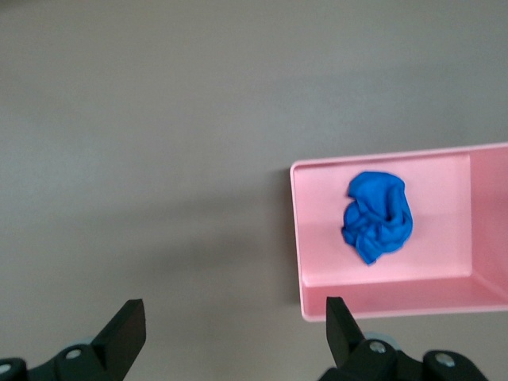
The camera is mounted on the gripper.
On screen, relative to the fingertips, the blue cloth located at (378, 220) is higher.
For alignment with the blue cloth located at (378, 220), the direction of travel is right.
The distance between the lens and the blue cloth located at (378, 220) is 49.3 cm.
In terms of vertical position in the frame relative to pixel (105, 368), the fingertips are further up.
